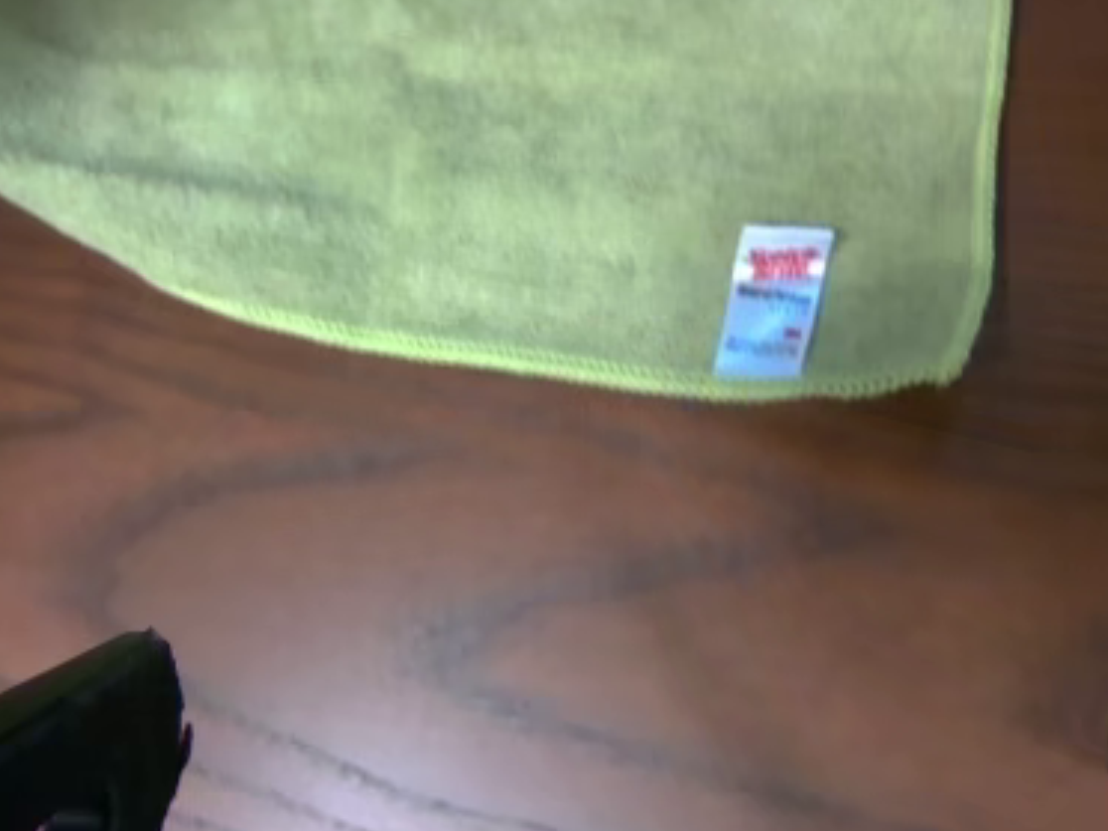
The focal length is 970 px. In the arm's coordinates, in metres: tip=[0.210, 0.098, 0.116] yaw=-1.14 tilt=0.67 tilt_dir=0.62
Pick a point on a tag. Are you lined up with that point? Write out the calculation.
Tag: at (781, 257)
Going straight down, the gripper lands at: (726, 654)
Error right in the picture: about 0.014 m
Error up in the picture: about 0.090 m
Picture right, in the arm's axes = (cos(yaw), sin(yaw)) = (cos(-1.14), sin(-1.14)) = (0.418, -0.909)
Picture up, in the arm's axes = (-sin(yaw), cos(yaw)) = (0.909, 0.418)
Move = error right * picture right + error up * picture up = 0.014 * (0.418, -0.909) + 0.090 * (0.909, 0.418) = (0.088, 0.025) m
Target = tip + move = (0.210, 0.098) + (0.088, 0.025) = (0.298, 0.123) m
Distance to move = sqrt(0.088^2 + 0.025^2) = 0.091 m
Lined up (within 0.02 m)? 0.091 >= 0.02, so no
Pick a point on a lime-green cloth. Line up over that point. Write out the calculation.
Lime-green cloth: at (409, 81)
Going straight down, the gripper lands at: (726, 654)
Error right in the picture: about -0.079 m
Error up in the picture: about 0.141 m
Picture right, in the arm's axes = (cos(yaw), sin(yaw)) = (cos(-1.14), sin(-1.14)) = (0.418, -0.909)
Picture up, in the arm's axes = (-sin(yaw), cos(yaw)) = (0.909, 0.418)
Move = error right * picture right + error up * picture up = -0.079 * (0.418, -0.909) + 0.141 * (0.909, 0.418) = (0.095, 0.131) m
Target = tip + move = (0.210, 0.098) + (0.095, 0.131) = (0.305, 0.229) m
Distance to move = sqrt(0.095^2 + 0.131^2) = 0.162 m
Lined up before the move (within 0.02 m)? 0.162 >= 0.02, so no
